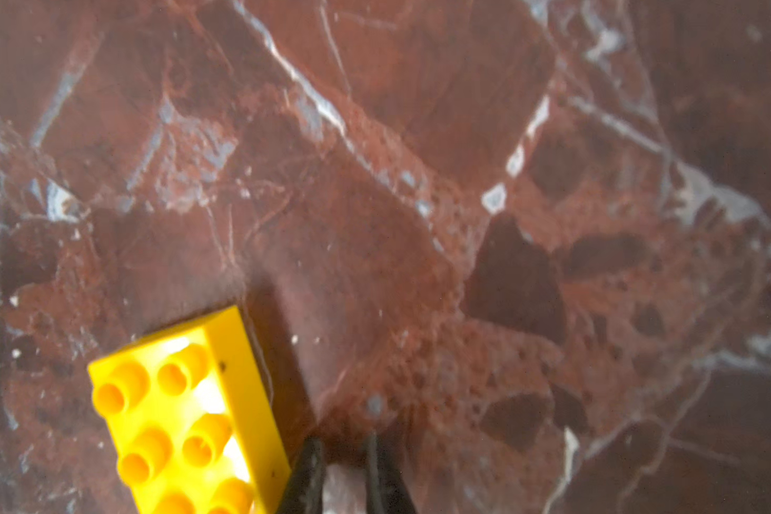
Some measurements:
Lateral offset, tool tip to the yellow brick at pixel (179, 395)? left by 3.7 cm
